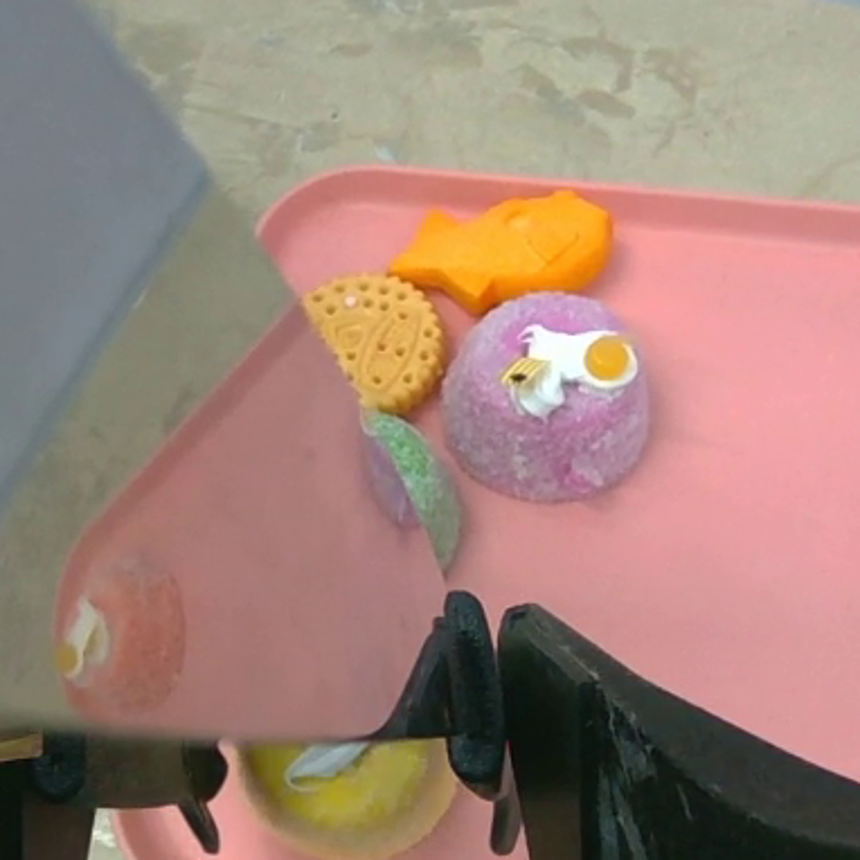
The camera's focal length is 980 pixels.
To grasp the purple cake at <548, 399>, the gripper must open about 0.052 metres.
Looking through the camera, the purple cake at <548, 399> is about 0.236 metres away.
